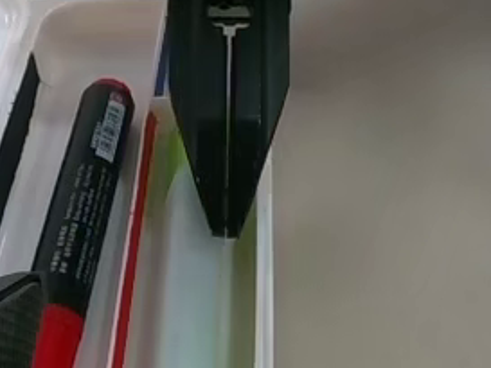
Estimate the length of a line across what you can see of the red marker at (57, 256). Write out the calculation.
Real span ≈ 1.6 cm
Endpoints: (36, 251), (96, 265)
Apparent span = √((96 - 36)² + (265 - 251)²) = 62 px
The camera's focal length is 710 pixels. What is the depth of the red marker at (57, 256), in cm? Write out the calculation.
Distance from the camera = focal length × real span / apparent span = 710 × 1.6 / 62 = 18.3 cm
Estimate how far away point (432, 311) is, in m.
0.191
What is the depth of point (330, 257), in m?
0.206
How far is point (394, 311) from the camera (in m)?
0.192
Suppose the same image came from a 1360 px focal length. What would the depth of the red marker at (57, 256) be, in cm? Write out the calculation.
Distance from the camera = focal length × real span / apparent span = 1360 × 1.6 / 62 = 35.1 cm
